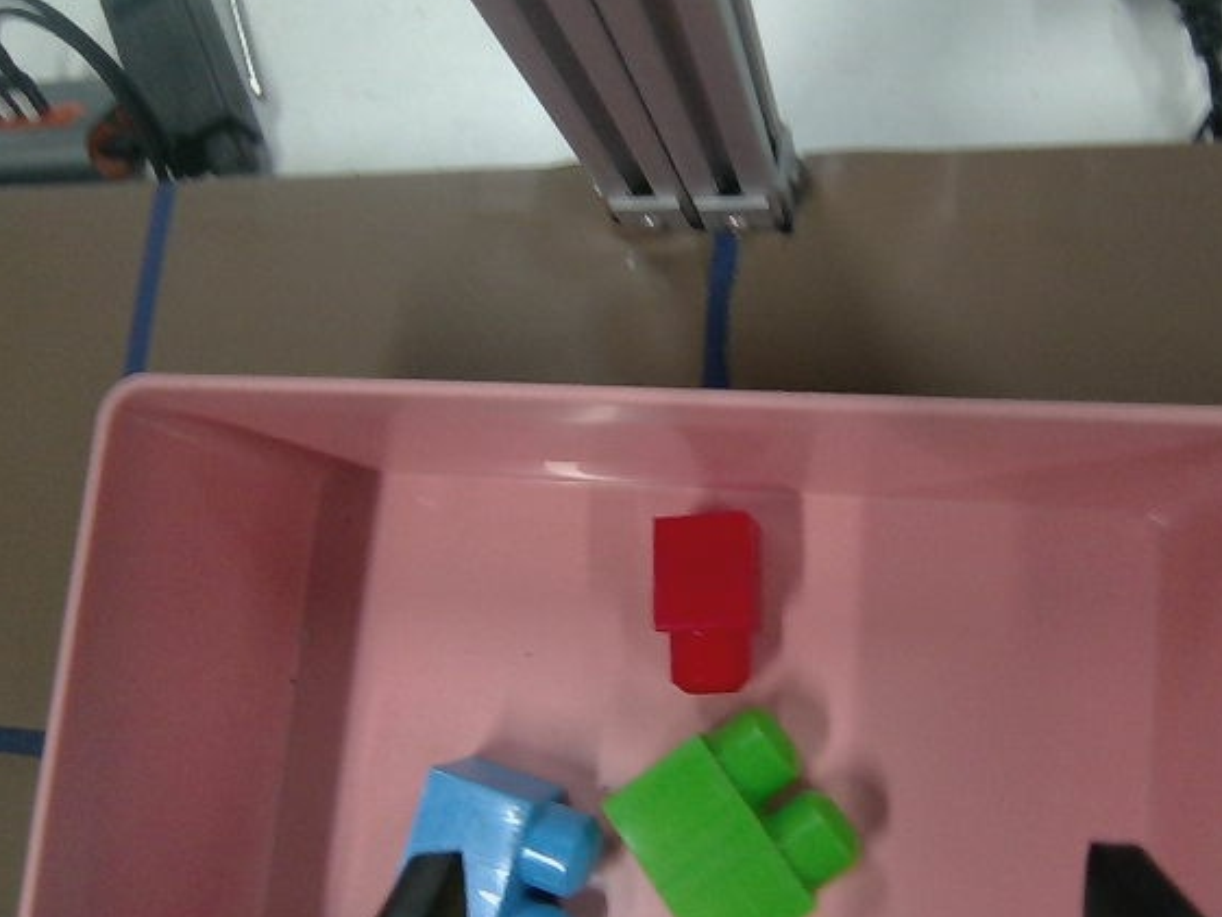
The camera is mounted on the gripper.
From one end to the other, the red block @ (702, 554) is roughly 6 cm.
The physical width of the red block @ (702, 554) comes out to 3 cm.
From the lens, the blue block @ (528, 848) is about 33 cm away.
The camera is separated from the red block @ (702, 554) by 33 cm.
